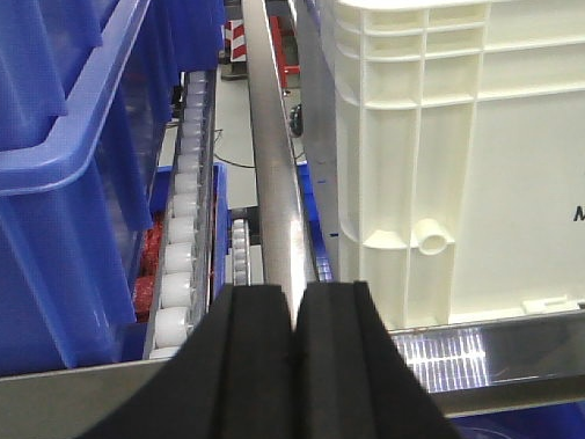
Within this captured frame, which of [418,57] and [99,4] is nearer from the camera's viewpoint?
[418,57]

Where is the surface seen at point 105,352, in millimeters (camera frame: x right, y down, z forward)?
(-110, 78, 347)

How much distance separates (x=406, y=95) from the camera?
0.263 metres

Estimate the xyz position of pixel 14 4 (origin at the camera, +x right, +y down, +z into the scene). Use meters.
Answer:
(-0.123, -0.096, 0.249)

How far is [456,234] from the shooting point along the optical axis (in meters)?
0.311

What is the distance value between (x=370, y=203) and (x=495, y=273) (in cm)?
9.5

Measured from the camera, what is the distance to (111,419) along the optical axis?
2.96 inches

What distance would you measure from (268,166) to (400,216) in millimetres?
208

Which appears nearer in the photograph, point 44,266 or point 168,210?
point 44,266

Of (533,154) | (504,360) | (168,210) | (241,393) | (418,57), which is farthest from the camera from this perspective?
(168,210)

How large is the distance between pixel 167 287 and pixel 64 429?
0.111 meters

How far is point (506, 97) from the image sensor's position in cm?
26.2

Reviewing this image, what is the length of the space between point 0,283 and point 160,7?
14.94 inches

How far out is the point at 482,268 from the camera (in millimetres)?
334

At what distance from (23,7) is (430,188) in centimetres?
21.2

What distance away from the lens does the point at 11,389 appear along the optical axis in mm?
340

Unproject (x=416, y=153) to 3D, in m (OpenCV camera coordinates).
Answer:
(0.060, -0.032, 0.277)

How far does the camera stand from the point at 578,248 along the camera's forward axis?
334 mm

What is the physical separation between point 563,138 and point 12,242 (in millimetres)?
277

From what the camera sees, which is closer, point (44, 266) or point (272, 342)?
point (272, 342)

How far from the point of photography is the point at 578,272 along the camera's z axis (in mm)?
346

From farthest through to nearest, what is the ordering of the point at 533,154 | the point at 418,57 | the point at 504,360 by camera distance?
the point at 504,360, the point at 533,154, the point at 418,57

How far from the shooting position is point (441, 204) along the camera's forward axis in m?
0.306
